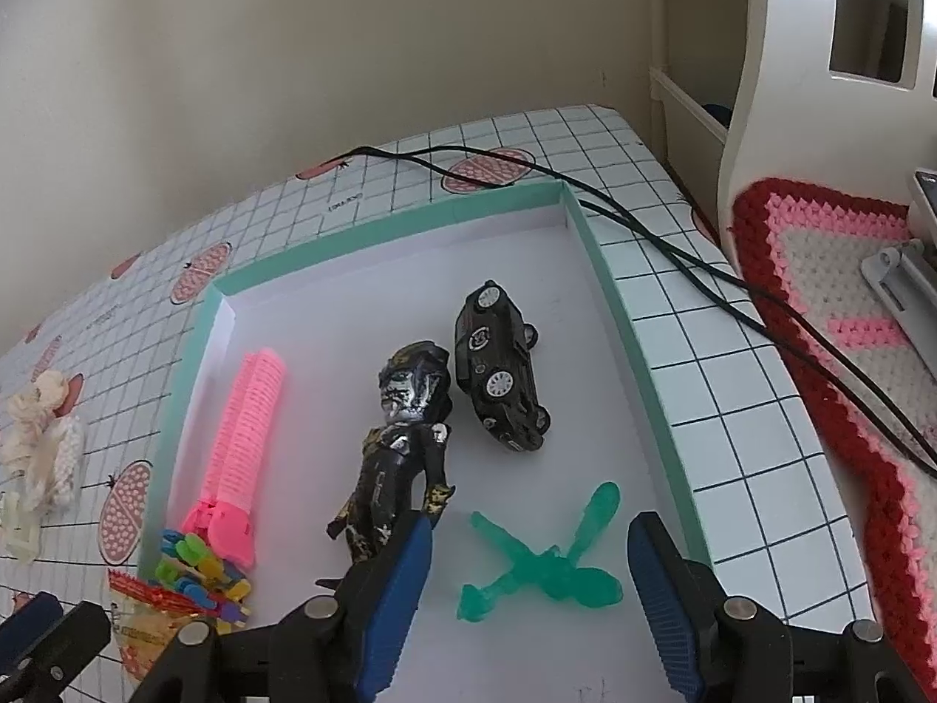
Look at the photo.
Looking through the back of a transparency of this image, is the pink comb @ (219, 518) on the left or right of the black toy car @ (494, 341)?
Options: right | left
right
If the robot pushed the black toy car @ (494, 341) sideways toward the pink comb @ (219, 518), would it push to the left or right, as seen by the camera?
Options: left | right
left
